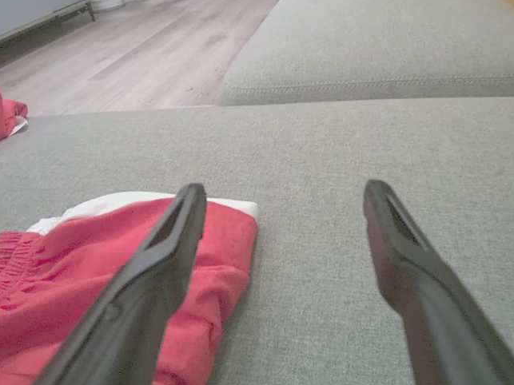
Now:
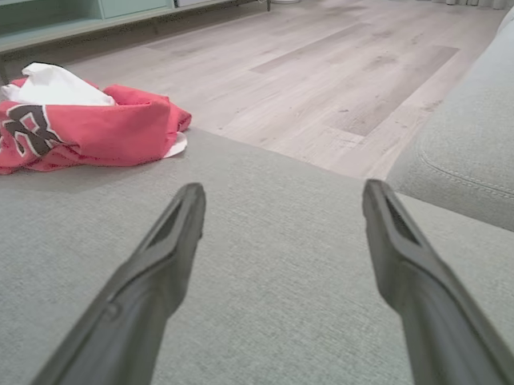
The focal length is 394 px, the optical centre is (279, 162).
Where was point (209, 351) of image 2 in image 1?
[70, 205]
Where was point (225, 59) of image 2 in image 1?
[62, 76]
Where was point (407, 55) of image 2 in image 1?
[235, 30]
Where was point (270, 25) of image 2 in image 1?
[99, 34]
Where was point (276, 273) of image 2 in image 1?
[111, 160]
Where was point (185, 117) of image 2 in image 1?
[20, 106]
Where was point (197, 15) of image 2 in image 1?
[17, 42]
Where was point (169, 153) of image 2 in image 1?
[13, 131]
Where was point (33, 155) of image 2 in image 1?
out of view
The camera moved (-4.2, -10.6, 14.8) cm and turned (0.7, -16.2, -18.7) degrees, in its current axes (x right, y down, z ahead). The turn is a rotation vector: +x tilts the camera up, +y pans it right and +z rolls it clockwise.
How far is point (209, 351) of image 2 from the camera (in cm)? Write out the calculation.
Match in image 1: (70, 205)
Lens distortion: small
Corrected for the turn = (70, 205) rotated by (-0.7, 16.2, 18.7) degrees = (192, 160)
Disparity in y = 160 - 351 = -191 px
Pixels from centre = 160 - 162 = -2 px
Depth = (focal length * move down - pixels from centre * move ahead) / disparity = (394 * (-10.6) - (-2) * 14.8) / (-191) = (-4176.4 - (-29.6)) / (-191) = -4146.8 / (-191) = 21.7 cm
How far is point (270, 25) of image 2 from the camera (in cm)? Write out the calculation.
Match in image 1: (99, 34)
Lens distortion: small
Corrected for the turn = (99, 34) rotated by (-0.7, 16.2, 18.7) degrees = (265, 18)
Disparity in y = 18 - 25 = -7 px, too small to triangulate
Depth by eye: about 258.8 cm
